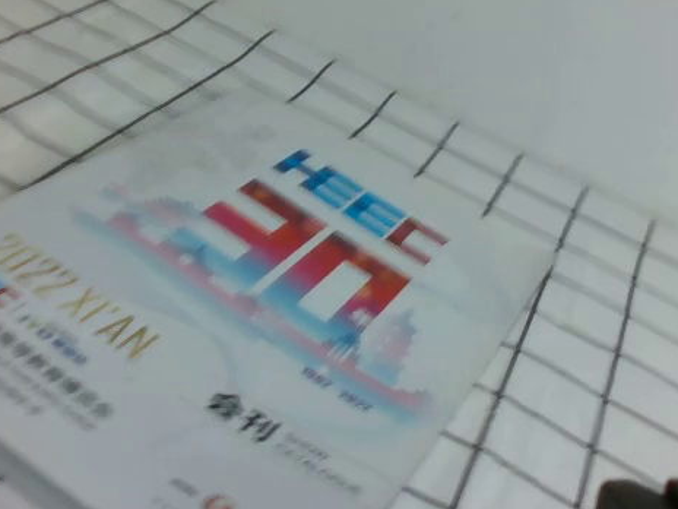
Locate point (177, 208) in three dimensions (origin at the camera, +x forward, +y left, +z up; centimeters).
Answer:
(42.3, 7.8, 2.2)

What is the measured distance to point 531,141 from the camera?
61.3 centimetres

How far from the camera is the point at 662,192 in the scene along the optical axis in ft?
1.955

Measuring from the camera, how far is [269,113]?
1.738 feet

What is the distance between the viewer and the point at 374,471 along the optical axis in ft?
1.080

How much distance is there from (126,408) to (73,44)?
302 mm

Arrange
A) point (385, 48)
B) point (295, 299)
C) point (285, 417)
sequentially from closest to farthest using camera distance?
point (285, 417)
point (295, 299)
point (385, 48)

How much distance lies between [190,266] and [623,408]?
0.732 ft

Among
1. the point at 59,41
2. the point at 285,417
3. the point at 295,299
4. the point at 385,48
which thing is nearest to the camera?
the point at 285,417

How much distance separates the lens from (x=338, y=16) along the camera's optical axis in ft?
2.052

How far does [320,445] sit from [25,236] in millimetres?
155

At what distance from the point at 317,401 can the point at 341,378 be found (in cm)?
2.0

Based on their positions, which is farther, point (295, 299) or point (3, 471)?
point (295, 299)

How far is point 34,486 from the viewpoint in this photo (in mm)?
289

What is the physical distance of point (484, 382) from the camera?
1.367 ft

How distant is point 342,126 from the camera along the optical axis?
22.61 inches

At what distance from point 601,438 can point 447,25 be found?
1.000 ft

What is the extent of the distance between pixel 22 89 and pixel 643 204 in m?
0.400

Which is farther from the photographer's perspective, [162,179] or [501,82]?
[501,82]

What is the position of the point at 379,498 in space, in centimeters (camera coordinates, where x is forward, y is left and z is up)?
(31.8, -1.5, -8.9)

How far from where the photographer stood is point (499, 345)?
42.9 cm

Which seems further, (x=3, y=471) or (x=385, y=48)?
(x=385, y=48)

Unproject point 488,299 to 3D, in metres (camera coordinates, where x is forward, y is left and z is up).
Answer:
(0.453, -0.077, -0.023)
